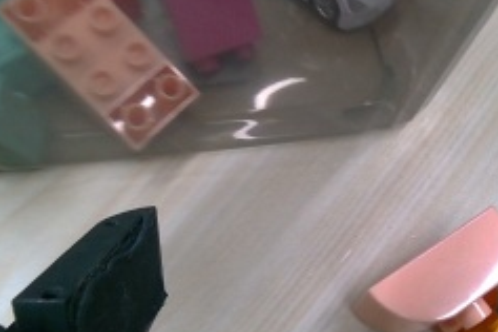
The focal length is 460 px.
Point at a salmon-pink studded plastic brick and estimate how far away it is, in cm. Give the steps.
Location: (61, 13)
Edge pixels: (65, 83), (130, 21)
Span in pixels = sqrt((130 - 65)^2 + (83 - 21)^2) = 90 px
Physical span: about 3.2 cm
Depth = focal length * physical span / span in pixels = 460 * 3.2 / 90 = 16.4 cm
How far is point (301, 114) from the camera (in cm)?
18.4
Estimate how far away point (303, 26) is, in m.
0.202
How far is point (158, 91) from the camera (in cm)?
16.2
